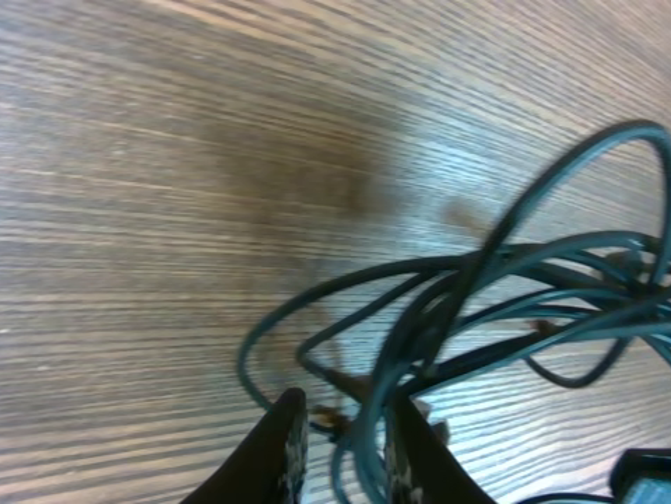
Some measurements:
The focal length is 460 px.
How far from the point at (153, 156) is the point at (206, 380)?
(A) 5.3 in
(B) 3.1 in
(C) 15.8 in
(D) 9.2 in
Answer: B
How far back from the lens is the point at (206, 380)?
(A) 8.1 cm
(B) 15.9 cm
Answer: B
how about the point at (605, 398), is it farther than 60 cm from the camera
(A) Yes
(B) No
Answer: B
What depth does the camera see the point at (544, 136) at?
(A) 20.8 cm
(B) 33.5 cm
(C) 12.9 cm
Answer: A
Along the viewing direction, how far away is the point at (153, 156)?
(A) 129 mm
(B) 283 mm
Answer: A
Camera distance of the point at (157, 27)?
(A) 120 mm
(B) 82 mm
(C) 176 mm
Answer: A
